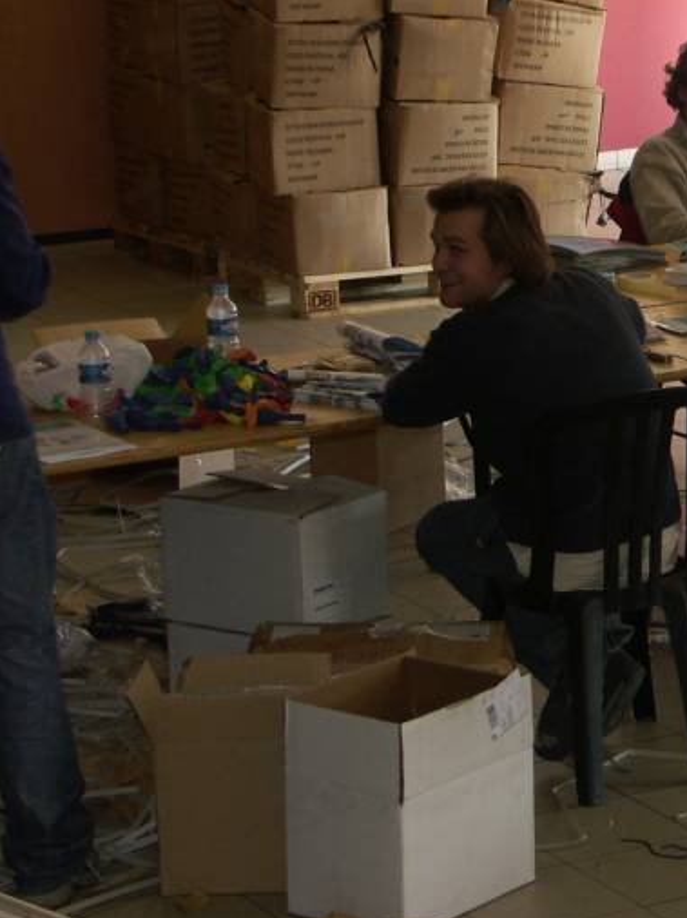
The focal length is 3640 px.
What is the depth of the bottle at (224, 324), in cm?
833.6
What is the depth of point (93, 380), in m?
7.81
